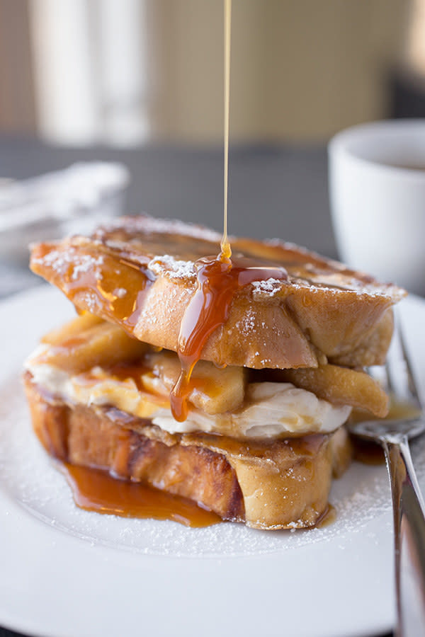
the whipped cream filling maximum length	95 millimetres
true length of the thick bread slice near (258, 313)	112 millimetres
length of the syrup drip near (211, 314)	49 millimetres
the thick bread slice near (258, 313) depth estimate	310 millimetres
